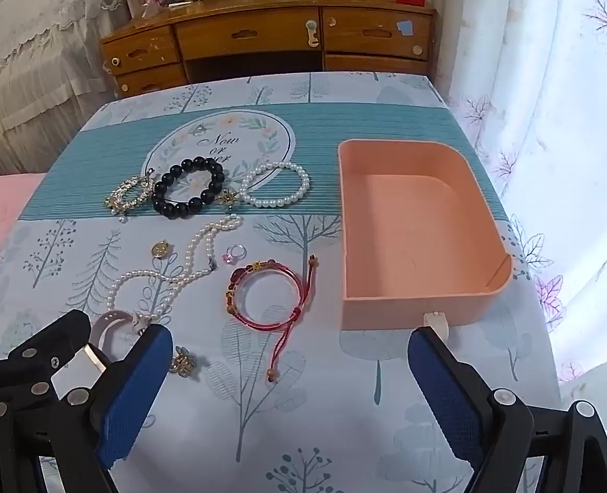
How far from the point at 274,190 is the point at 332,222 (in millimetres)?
76

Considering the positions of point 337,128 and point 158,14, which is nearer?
point 337,128

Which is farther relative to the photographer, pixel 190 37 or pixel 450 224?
pixel 190 37

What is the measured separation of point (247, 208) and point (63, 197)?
30.1cm

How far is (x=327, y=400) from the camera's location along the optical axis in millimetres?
204

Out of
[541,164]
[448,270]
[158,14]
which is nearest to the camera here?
[448,270]

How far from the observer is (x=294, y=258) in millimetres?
280

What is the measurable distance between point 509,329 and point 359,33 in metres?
0.932

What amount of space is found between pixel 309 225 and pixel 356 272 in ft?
0.222

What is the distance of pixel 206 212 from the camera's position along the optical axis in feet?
1.056

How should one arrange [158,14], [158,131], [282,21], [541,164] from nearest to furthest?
[541,164], [158,131], [282,21], [158,14]

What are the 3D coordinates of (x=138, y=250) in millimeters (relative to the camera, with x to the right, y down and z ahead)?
(-168, 4, 297)

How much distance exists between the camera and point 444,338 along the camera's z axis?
0.640ft

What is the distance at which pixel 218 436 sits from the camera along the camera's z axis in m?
0.190

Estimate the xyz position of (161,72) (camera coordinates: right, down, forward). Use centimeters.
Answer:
(-52.5, -65.3, 98.4)

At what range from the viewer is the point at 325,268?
0.271 metres

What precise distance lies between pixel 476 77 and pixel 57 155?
5.718 feet

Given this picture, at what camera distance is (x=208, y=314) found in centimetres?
25.0

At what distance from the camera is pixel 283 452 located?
0.183 meters

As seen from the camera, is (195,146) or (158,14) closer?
(195,146)

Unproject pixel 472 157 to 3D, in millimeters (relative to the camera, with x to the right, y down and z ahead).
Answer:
(215, -112, 354)

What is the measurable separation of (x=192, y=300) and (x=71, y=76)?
4.154ft

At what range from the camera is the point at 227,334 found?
0.239 meters
